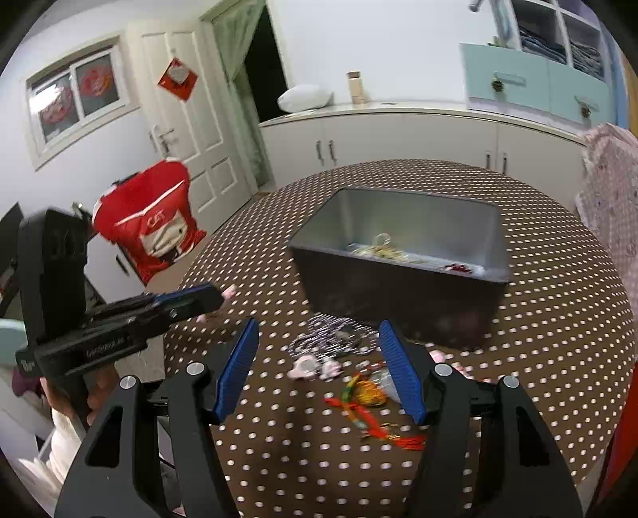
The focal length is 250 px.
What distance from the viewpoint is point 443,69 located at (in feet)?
2.825

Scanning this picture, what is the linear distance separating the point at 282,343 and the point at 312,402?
54 mm

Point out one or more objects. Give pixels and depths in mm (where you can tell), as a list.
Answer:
- silver chain [335,341]
- red garment [152,223]: 785 mm
- white door [188,131]: 1511 mm
- red cord bracelet [373,425]
- pink-and-white charm [315,365]: 154 mm
- grey metal box [403,255]

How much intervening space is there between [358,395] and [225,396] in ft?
0.317

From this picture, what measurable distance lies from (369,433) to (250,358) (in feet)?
0.275

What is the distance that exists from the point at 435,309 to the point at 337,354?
2.84 inches

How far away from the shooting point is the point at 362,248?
0.246 meters

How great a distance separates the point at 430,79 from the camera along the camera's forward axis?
0.946 metres

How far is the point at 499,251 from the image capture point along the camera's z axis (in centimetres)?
13.1

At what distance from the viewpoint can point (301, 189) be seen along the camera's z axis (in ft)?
1.359

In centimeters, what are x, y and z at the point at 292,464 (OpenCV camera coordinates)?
(-1.5, 12.0, 10.7)

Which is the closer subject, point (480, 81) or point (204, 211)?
point (480, 81)

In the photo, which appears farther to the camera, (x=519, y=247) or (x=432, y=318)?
(x=519, y=247)

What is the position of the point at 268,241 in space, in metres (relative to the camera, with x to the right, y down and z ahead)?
(-0.062, -0.023, 0.302)

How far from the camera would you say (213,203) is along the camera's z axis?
1911 mm

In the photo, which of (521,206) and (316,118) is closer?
(521,206)

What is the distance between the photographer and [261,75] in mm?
1794

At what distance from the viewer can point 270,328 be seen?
194mm
